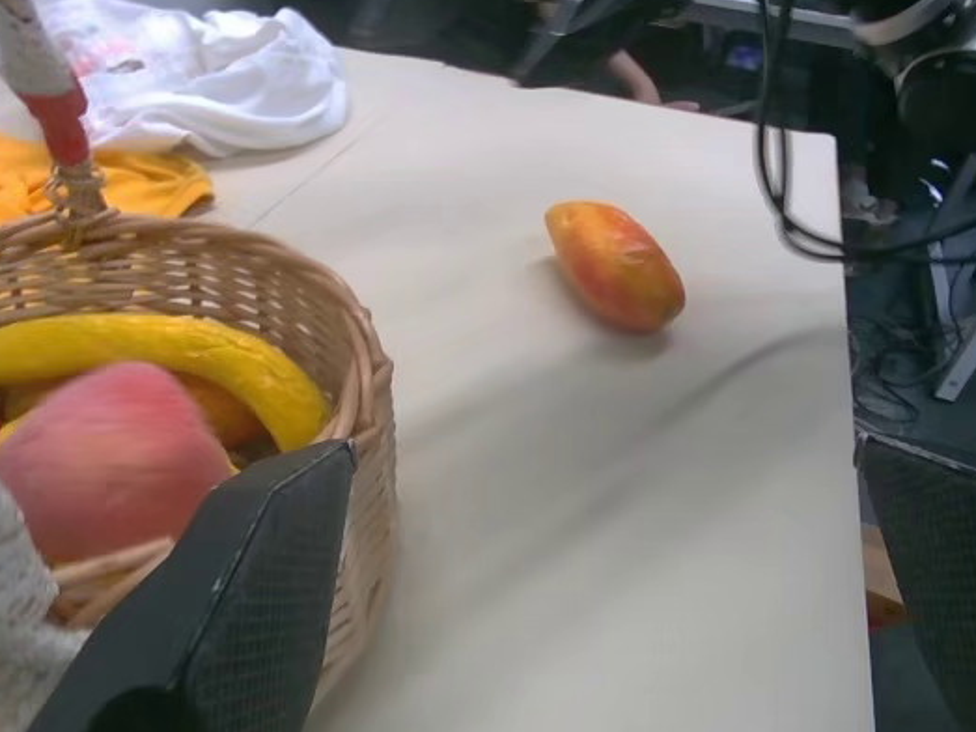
**Grasp planning: width of the mango at <618, 269>? Use inches.**
2.1 in.

**How far does the camera sit from the basket? Use inches.**
11.8 in.

